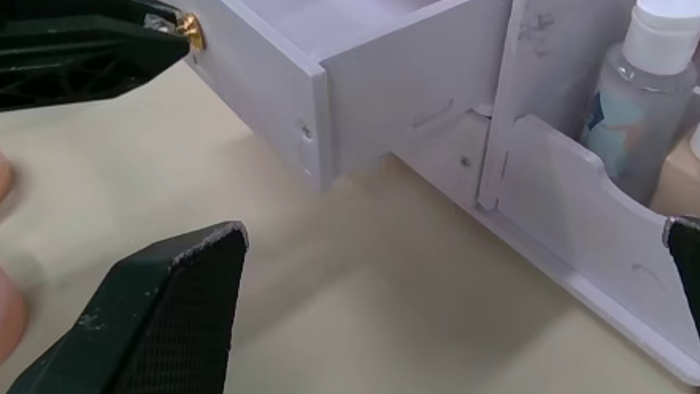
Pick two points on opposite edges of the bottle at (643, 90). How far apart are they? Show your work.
Real size ≈ 3.1 cm
Edge pixels: (600, 76), (686, 104)
Apparent size = sqrt((686 - 600)^2 + (104 - 76)^2) = 90 px
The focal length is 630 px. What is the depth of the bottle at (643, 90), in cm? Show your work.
Depth = focal length * real size / apparent size = 630 * 3.1 / 90 = 21.7 cm
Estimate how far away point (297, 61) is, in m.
0.17
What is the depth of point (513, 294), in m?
0.26
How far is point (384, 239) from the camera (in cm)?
28.0
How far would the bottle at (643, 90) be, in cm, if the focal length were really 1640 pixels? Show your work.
Depth = focal length * real size / apparent size = 1640 * 3.1 / 90 = 56.5 cm
